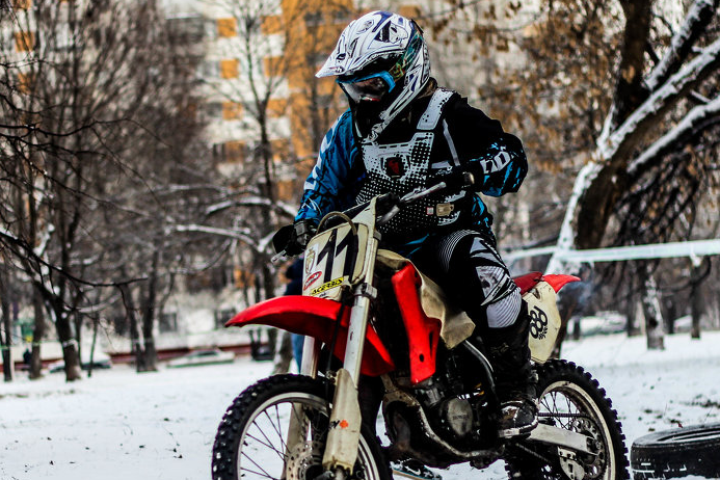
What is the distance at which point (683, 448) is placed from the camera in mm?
6675

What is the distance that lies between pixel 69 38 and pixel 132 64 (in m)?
1.85

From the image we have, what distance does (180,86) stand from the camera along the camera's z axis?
105ft

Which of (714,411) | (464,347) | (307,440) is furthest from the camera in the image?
(714,411)

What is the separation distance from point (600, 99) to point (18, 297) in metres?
26.9

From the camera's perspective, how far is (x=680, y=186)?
1758 centimetres

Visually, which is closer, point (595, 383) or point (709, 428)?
point (595, 383)

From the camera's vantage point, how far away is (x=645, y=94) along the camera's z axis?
1283 centimetres

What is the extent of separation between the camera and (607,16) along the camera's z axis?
53.4 feet

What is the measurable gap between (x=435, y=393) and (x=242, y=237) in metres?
25.8

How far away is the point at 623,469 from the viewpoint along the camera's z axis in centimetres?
532

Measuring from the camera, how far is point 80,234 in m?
32.1

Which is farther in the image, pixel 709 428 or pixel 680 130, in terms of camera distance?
pixel 680 130

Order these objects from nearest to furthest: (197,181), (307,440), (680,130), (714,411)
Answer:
(307,440), (714,411), (680,130), (197,181)

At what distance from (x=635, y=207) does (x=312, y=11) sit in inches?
678

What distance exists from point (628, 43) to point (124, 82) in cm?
1845

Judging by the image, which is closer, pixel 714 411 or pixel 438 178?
pixel 438 178

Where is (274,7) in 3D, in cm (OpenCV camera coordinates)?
(-257, -695, 3205)

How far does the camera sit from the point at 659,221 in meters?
18.1

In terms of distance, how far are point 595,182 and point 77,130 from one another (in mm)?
7952

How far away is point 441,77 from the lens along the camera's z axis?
36627 millimetres

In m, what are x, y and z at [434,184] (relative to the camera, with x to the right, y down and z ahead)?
(0.29, -0.22, 4.27)

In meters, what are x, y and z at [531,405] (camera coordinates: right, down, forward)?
(0.76, 0.74, 4.74)
